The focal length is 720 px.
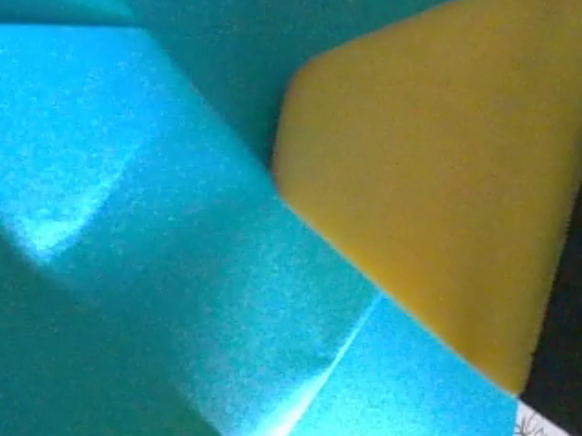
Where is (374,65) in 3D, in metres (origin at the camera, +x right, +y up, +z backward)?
(0.008, 0.015, -0.071)

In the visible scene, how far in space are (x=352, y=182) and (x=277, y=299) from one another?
2.4 cm

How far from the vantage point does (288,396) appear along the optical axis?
9.4 centimetres

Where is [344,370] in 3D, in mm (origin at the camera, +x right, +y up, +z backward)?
(8, -21, -99)

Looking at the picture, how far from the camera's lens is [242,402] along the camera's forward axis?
9.0 cm

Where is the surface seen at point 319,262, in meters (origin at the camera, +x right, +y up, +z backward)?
(0.004, -0.006, -0.092)

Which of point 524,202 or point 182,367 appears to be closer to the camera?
point 524,202

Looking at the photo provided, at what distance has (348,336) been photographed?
98 mm

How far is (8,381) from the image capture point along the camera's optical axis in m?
0.072

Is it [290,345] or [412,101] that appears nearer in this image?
[412,101]

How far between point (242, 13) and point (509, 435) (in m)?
0.089

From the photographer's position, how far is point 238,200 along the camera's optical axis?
0.275 feet

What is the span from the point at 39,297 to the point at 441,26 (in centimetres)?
4.7

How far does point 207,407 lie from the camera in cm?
8.7

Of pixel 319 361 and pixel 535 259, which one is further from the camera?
pixel 319 361

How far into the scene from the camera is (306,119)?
7.9cm

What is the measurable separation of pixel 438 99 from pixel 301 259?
0.033 metres

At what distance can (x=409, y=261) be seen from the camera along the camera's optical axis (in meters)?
0.065

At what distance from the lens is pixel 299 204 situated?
7.9cm

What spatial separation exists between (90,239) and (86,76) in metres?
0.017
